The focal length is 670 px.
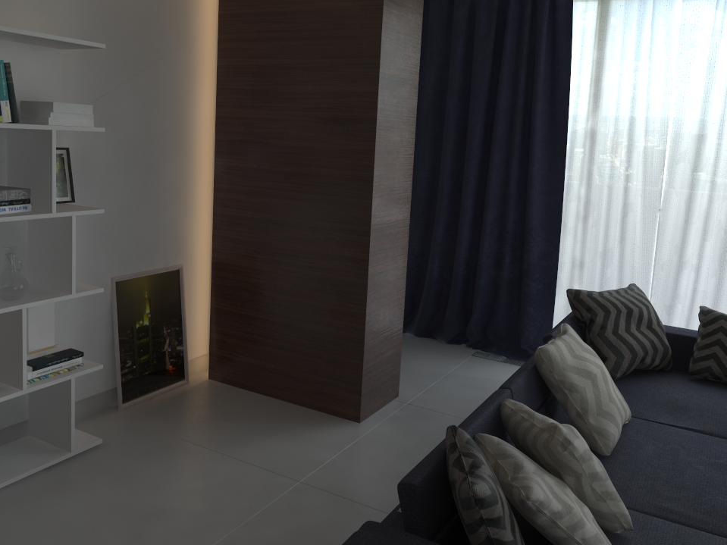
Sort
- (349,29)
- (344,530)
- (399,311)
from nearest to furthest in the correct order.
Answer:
(344,530) < (349,29) < (399,311)

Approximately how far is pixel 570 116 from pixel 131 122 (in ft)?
9.23

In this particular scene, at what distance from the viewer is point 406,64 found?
3442 mm

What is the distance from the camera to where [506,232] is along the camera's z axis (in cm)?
468

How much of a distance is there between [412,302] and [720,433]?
256 centimetres

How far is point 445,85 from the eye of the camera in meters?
4.78

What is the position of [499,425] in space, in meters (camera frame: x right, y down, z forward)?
(0.46, 0.52, 2.33)

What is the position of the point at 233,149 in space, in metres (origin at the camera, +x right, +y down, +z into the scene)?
(-0.73, -0.69, 3.72)

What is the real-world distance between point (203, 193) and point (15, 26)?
140cm

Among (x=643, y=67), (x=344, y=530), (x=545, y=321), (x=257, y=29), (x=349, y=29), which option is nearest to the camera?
(x=344, y=530)

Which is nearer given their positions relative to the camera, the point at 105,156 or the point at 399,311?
the point at 105,156

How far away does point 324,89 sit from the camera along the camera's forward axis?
3.37 m

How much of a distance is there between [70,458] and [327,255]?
1.51 metres

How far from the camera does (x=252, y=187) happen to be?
3.69 m

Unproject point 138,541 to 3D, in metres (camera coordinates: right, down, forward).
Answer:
(-0.81, 0.96, 2.49)

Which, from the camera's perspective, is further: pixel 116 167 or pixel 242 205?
pixel 242 205

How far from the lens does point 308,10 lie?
3347 millimetres

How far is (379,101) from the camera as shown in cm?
325

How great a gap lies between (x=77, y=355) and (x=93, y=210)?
658 mm

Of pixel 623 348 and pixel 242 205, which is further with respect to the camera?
pixel 242 205

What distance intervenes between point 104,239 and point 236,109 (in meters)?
1.00

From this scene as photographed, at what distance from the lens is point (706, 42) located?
13.1ft

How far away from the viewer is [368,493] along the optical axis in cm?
290
